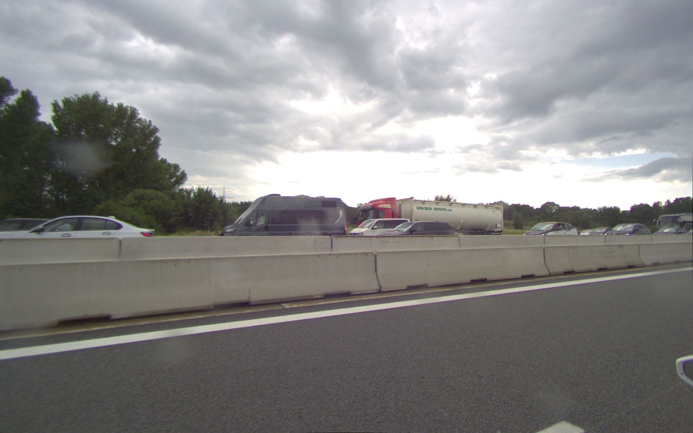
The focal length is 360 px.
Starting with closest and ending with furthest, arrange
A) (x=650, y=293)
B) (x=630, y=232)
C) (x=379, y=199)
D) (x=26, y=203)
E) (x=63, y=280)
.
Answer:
(x=63, y=280)
(x=650, y=293)
(x=630, y=232)
(x=379, y=199)
(x=26, y=203)

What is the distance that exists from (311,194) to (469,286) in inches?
494

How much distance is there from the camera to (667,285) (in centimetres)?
864

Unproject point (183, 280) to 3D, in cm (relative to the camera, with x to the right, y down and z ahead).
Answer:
(-268, 95, 576)

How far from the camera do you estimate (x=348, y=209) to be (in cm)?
1908

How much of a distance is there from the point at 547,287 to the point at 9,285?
32.0 feet

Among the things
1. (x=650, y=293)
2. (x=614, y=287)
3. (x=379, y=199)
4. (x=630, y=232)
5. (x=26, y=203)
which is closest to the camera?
(x=650, y=293)

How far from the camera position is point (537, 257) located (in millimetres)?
10525

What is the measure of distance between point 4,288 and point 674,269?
16.7 meters

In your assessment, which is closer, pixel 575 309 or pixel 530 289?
pixel 575 309

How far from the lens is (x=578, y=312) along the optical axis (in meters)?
5.87

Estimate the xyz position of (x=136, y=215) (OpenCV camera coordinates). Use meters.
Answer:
(-31.89, -0.54, 53.28)

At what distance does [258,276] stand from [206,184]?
193 ft

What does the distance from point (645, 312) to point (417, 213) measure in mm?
25644

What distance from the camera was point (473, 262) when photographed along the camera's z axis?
29.9 feet

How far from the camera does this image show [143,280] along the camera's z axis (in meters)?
5.46

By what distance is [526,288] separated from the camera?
26.1 feet

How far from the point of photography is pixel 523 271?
9.92 metres

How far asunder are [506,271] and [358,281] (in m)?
4.66

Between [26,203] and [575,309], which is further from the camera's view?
[26,203]

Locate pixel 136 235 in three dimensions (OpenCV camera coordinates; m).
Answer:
(-5.49, 0.41, 9.17)

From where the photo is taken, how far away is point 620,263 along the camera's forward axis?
12.7 m
